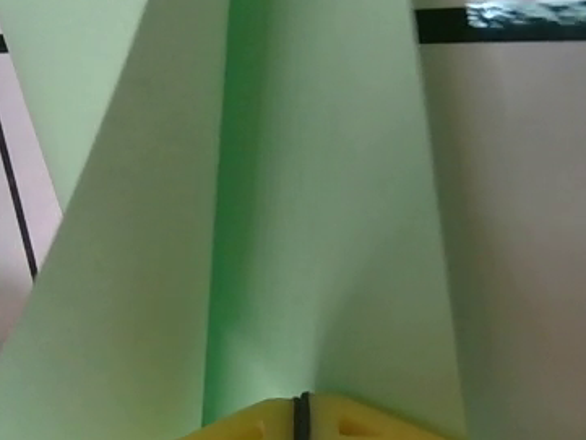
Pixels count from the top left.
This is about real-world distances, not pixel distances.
how far is it pixel (163, 78) to pixel (10, 78)

Somewhere around 0.068 m.

how far is it pixel (289, 242) to pixel (64, 406)

Somewhere around 0.043 m.

how far is it pixel (145, 390) to pixel (521, 366)

Somewhere around 0.056 m.

depth from camera for pixel (145, 390)

Roughly 0.100 m from the viewpoint.

